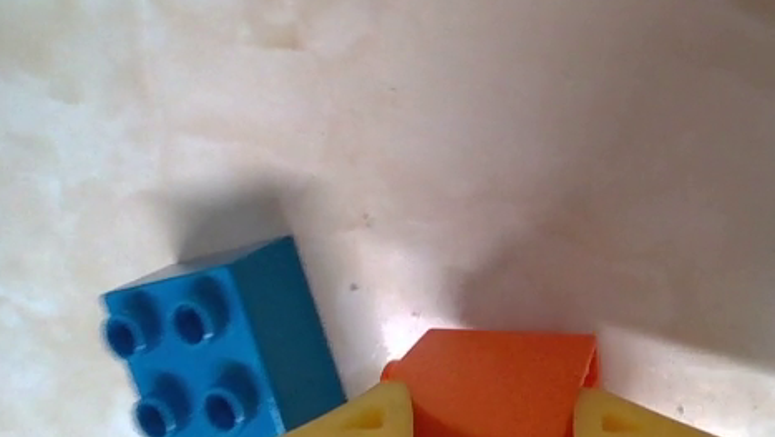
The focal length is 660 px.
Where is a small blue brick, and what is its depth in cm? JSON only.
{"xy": [218, 336], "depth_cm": 11.2}
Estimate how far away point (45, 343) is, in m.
0.16
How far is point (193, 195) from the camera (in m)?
0.13
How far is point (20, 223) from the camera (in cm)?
15.1
